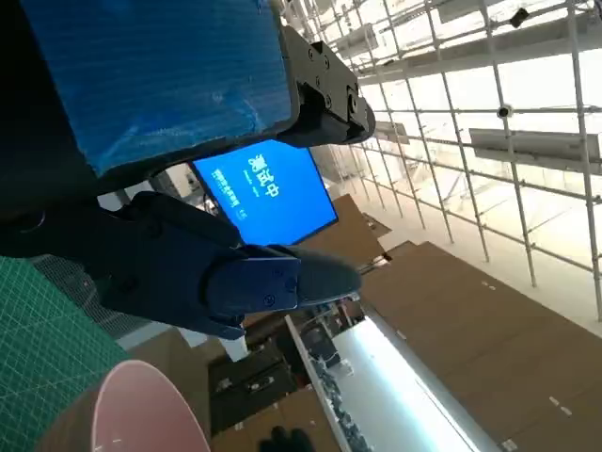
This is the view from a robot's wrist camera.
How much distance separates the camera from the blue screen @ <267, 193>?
1.25 metres.

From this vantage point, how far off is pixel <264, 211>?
1.27 metres.

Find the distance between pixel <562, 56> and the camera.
2.19 metres.

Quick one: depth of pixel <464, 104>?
3.17 metres.

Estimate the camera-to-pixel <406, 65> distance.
3.59 metres.

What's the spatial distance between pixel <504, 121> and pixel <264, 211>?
2.38 metres.

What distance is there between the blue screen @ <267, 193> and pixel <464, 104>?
2.63 metres.

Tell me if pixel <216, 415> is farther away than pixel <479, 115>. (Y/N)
N.

